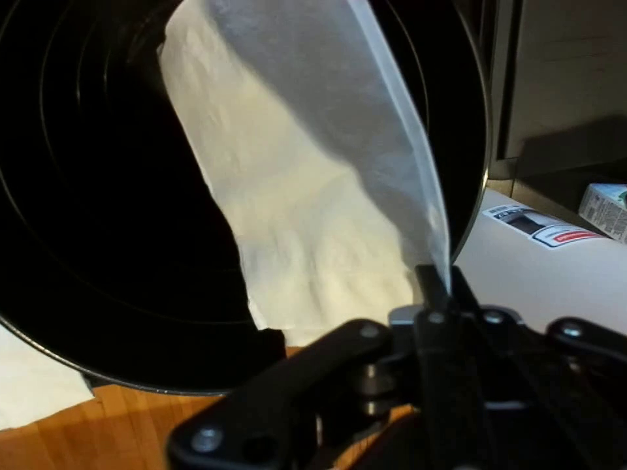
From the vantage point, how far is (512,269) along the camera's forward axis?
1.381ft

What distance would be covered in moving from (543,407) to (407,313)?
56mm

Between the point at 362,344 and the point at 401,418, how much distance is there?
0.94 inches

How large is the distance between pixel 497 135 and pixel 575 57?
0.123 m

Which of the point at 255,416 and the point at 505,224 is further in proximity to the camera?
the point at 505,224

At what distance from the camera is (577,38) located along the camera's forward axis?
53.0cm

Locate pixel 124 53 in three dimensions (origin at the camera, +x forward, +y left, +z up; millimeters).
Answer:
(443, 166, 161)

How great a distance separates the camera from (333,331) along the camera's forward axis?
0.394ft

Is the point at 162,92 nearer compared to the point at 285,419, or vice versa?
the point at 285,419

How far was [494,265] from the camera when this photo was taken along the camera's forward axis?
44.5 cm

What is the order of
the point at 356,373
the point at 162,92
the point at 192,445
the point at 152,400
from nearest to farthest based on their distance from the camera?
the point at 192,445, the point at 356,373, the point at 162,92, the point at 152,400

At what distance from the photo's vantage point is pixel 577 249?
39.2 cm

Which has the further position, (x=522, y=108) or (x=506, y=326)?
(x=522, y=108)

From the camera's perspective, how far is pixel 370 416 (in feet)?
0.398

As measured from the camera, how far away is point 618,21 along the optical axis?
53.4 cm

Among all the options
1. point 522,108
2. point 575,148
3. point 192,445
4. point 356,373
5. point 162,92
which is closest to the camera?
point 192,445

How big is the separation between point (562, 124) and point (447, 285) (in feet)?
1.736

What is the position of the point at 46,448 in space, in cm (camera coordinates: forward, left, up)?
(156.2, 82.5, -66.6)

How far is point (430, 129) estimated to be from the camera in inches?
12.50

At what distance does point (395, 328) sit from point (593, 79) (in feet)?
1.893

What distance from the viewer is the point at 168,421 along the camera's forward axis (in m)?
1.637

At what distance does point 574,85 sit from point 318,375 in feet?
1.939

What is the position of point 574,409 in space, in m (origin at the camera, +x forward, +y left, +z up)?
(0.082, -0.047, -0.031)
